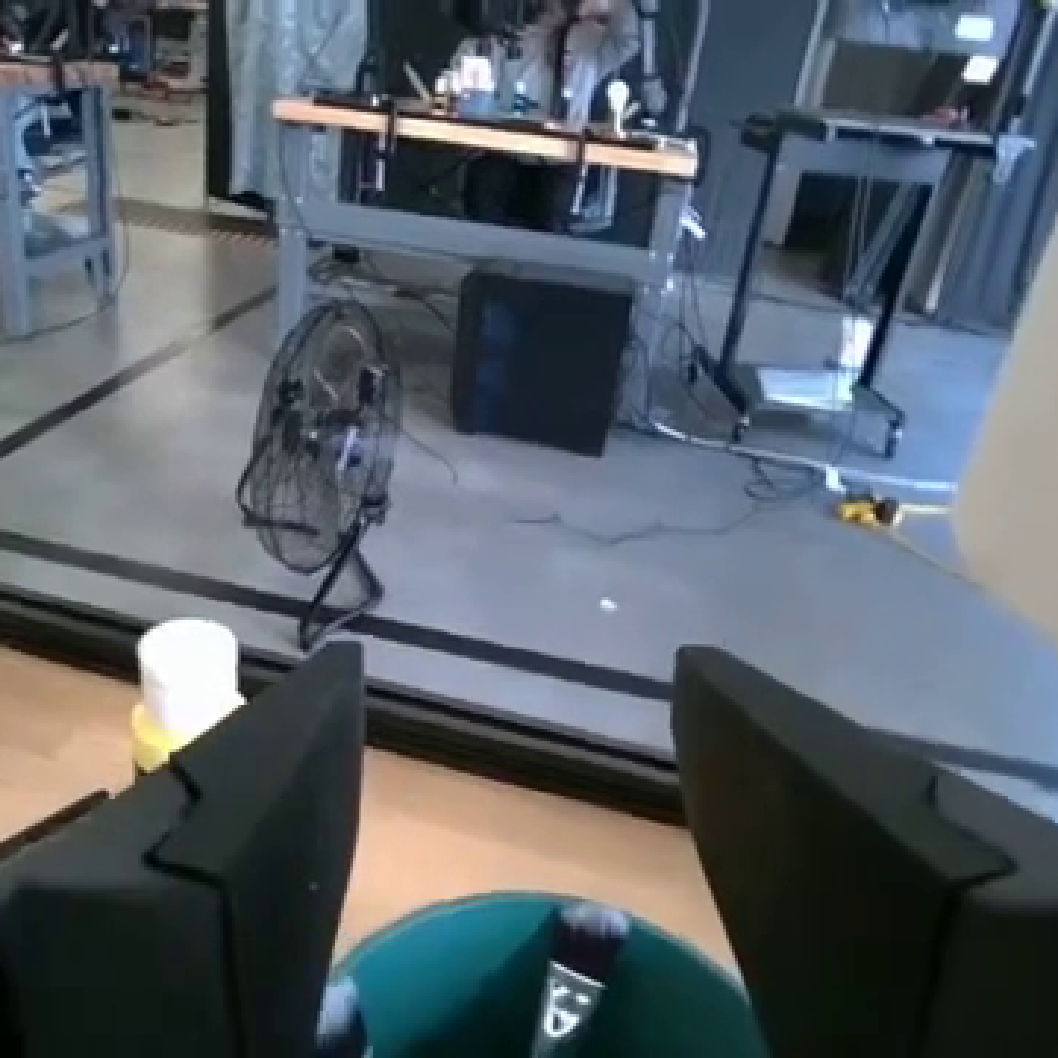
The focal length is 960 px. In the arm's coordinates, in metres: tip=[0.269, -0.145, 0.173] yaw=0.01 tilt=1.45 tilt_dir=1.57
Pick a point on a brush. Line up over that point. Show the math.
Brush: pixel (592, 924)
Spot straight below the gripper: below the image
Offset right in the image ≈ 0.022 m
Offset up in the image ≈ 0.030 m
Image right, in the arm's axes = (cos(yaw), sin(yaw)) = (cos(0.01), sin(0.01)) = (1.000, 0.010)
Image up, in the arm's axes = (-sin(yaw), cos(yaw)) = (-0.010, 1.000)
Move = offset right * image right + offset up * image up = 0.022 * (1.000, 0.010) + 0.030 * (-0.010, 1.000) = (0.022, 0.030) m
Goal = tip + move = (0.269, -0.145) + (0.022, 0.030) = (0.291, -0.115) m
Distance to move = sqrt(0.022^2 + 0.030^2) = 0.037 m
Already lined up (within 0.02 m)? 0.037 >= 0.02, so no
